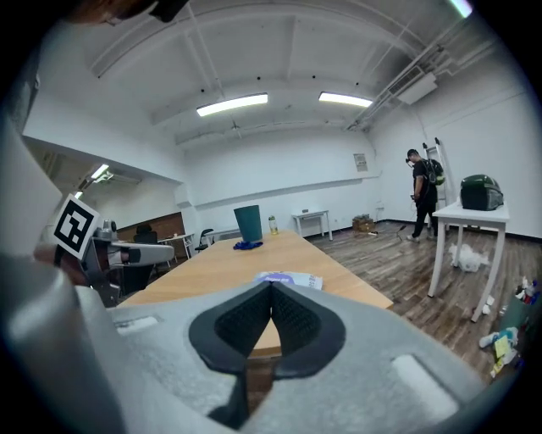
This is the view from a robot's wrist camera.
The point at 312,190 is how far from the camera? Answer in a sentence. It's 10.8 feet away.
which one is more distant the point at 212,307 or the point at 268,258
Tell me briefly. the point at 268,258
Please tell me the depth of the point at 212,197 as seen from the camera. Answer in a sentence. I'd estimate 10.3 feet.
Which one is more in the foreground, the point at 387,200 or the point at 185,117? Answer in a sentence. The point at 185,117 is nearer.
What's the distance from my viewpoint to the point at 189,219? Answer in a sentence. Its depth is about 10.1 feet.
